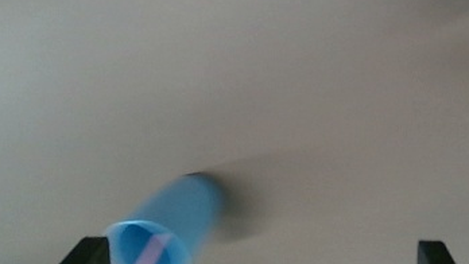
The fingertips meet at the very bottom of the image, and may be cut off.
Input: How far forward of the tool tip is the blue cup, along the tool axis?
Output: Approximately 337 mm.
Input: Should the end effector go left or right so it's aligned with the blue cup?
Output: Left.
